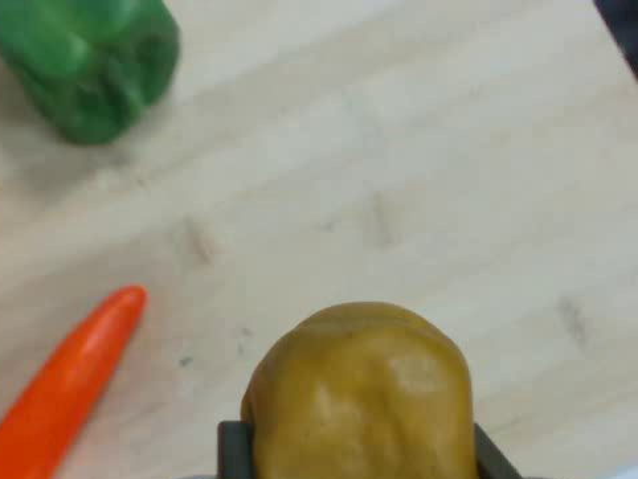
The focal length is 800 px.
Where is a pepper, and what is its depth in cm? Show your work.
Location: (356, 406)
Endpoints: (254, 458), (473, 437)
Span in pixels = √((473 - 254)² + (458 - 437)²) = 220 px
Actual span ≈ 4.1 cm
Depth = focal length × actual span / span in pixels = 800 × 4.1 / 220 = 14.9 cm
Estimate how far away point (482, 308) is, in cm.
32.9
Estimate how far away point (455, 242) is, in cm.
33.4
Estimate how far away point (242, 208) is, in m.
0.340
